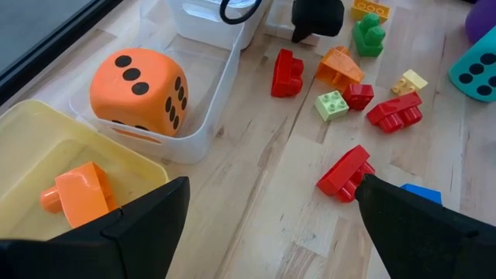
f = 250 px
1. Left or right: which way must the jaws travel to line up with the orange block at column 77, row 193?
left
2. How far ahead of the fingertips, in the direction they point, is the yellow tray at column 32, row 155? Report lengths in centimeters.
17.4
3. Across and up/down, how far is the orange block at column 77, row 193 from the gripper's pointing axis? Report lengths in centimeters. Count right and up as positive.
-18.4, -7.9
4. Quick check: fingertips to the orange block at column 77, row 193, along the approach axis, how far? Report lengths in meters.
0.121
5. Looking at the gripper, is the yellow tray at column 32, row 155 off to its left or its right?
left
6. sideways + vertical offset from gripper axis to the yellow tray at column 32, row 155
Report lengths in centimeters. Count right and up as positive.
-27.0, -6.0
